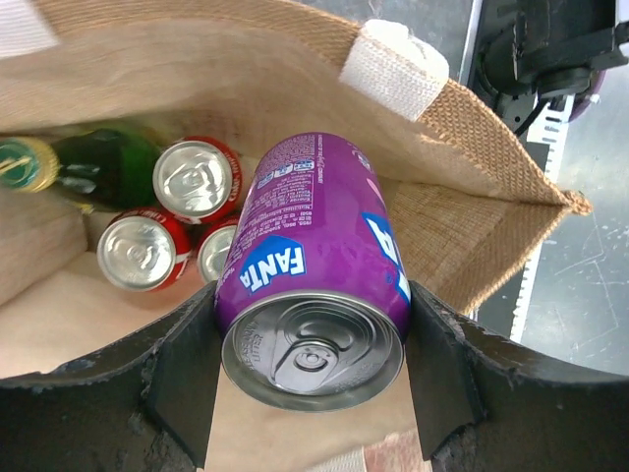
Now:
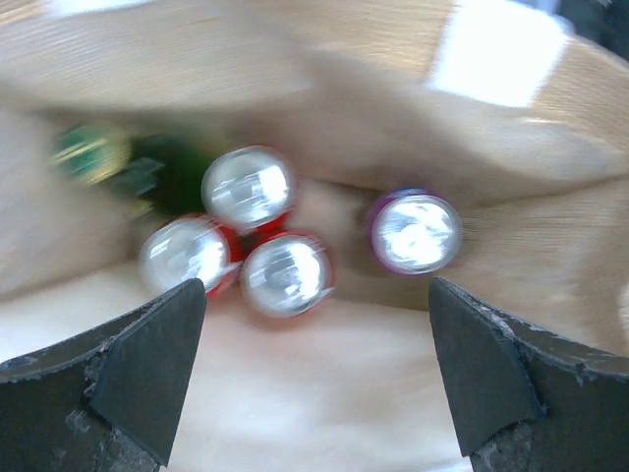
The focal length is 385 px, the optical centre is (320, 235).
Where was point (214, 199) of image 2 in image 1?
[162, 193]
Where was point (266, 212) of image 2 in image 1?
[215, 203]
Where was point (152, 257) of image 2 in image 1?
[110, 254]
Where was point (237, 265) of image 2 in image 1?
[192, 253]
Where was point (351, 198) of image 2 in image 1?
hidden
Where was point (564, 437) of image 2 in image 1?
on the gripper
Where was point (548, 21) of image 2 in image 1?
moved
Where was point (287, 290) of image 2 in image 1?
hidden
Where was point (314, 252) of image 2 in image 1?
hidden
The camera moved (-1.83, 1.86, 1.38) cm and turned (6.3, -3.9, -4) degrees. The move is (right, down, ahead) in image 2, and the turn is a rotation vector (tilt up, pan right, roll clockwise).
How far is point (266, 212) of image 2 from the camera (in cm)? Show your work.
Same point in image 1: (215, 203)
Lens distortion: small
Without the rotation = (215, 203) rotated by (-6.3, 3.9, 4) degrees = (244, 239)
Disparity in y = 239 − 212 = 27 px
Pixels from centre = 239 − 235 = 4 px
Depth = (focal length × move down − pixels from centre × move ahead) / disparity = (385 × 1.86 − 4 × 1.38) / 27 = (716.1 − 5.52) / 27 = 710.58 / 27 = 26.3 cm
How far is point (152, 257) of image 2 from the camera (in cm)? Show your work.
Same point in image 1: (110, 254)
Lens distortion: small
Without the rotation = (110, 254) rotated by (-6.3, 3.9, 4) degrees = (139, 282)
Disparity in y = 282 − 257 = 25 px
Pixels from centre = 282 − 235 = 47 px
Depth = (focal length × move down − pixels from centre × move ahead) / disparity = (385 × 1.86 − 47 × 1.38) / 25 = (716.1 − 64.86) / 25 = 651.24 / 25 = 26.0 cm
